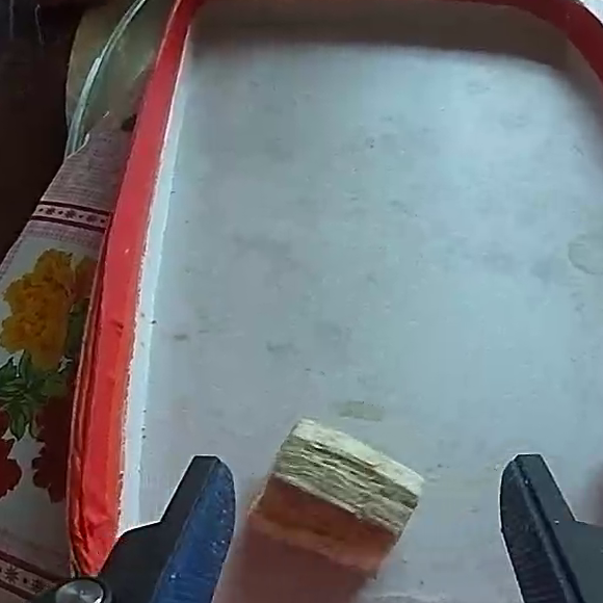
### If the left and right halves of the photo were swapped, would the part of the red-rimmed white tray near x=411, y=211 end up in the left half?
yes

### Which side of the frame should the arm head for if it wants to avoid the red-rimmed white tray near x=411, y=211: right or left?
left

